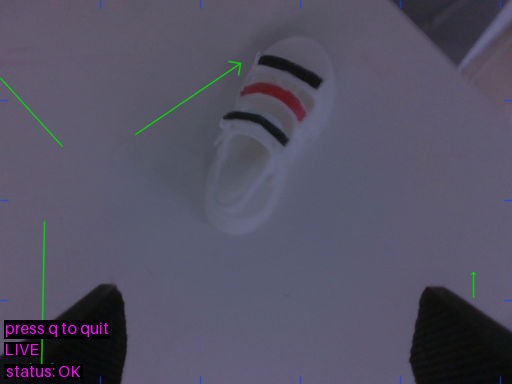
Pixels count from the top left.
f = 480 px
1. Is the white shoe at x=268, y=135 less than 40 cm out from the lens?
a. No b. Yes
b.
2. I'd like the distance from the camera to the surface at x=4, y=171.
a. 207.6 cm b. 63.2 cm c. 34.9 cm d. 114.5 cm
c.
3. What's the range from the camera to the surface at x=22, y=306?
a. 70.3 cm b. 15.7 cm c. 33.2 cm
c.
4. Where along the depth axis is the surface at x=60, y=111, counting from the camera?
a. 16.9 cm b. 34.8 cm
b.
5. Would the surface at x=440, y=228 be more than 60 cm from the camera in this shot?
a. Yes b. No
b.
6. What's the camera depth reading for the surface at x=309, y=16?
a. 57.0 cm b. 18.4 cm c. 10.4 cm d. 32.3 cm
d.
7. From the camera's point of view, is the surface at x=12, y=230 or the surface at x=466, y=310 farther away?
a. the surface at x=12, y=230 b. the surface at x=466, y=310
a.
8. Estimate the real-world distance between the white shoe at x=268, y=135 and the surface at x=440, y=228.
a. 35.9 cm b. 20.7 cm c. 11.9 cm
c.
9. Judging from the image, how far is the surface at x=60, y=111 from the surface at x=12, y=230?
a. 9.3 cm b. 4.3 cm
a.
